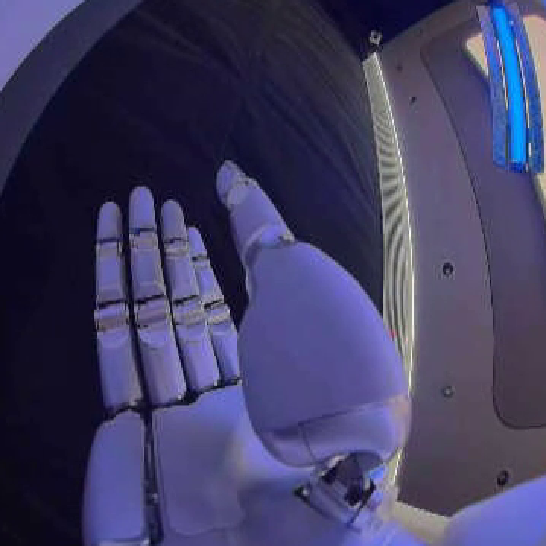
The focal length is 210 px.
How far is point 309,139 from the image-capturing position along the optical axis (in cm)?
105.3

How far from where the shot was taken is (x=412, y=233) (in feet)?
4.971

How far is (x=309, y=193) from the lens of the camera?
1.010 metres

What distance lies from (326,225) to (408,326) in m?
0.983

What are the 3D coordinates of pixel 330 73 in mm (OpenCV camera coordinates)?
(505, -1303, 1351)

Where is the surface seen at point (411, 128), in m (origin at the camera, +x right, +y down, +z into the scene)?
(1.369, -1.097, 1.556)

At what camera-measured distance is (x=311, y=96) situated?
1.115 meters

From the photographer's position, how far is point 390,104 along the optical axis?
5.804 ft

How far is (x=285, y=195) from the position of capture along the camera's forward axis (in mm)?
893

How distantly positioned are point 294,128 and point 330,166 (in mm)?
323

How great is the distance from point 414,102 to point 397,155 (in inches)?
20.89

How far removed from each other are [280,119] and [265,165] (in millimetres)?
267

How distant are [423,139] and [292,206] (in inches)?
62.26

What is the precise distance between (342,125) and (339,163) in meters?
0.336

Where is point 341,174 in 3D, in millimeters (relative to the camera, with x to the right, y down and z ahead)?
(455, -513, 1248)

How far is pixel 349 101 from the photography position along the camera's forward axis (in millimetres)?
1506

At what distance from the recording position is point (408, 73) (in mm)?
1553

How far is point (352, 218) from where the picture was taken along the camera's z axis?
1284 mm
